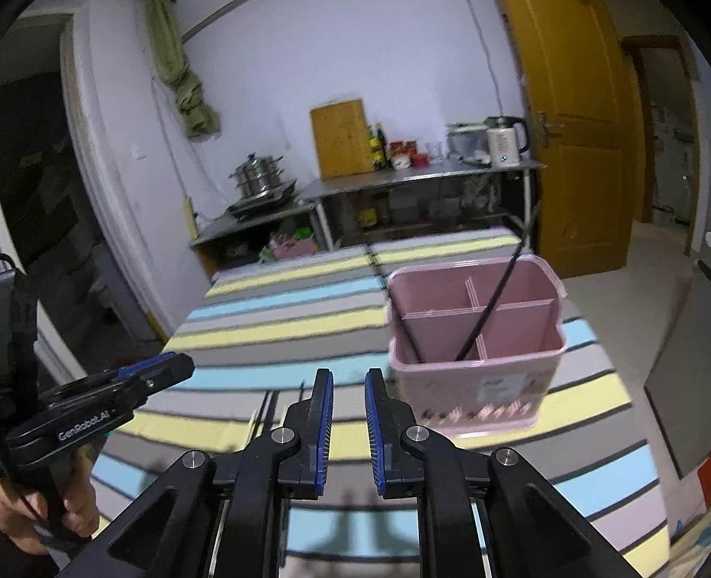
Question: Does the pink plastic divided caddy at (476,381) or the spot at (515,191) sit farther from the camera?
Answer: spot at (515,191)

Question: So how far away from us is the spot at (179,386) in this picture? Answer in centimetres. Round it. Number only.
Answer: 41

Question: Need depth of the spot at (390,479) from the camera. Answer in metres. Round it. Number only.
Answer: 0.06

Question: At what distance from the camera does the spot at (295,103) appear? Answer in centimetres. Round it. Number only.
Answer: 144

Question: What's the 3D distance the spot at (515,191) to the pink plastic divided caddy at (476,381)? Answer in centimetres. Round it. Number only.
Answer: 156

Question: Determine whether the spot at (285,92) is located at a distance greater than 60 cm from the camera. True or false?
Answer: True

